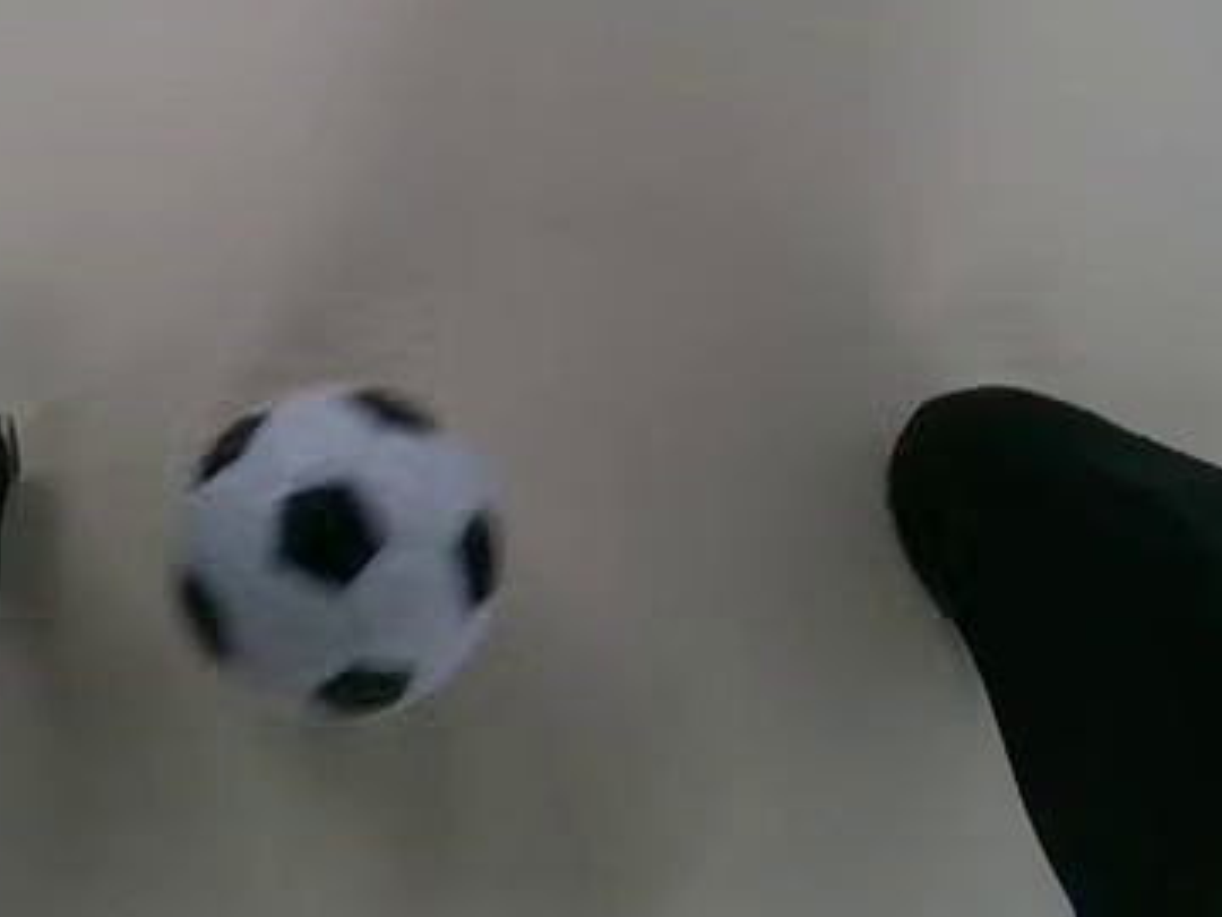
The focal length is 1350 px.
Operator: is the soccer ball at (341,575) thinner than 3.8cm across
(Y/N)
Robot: Y.
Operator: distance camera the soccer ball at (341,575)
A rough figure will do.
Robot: 9cm.
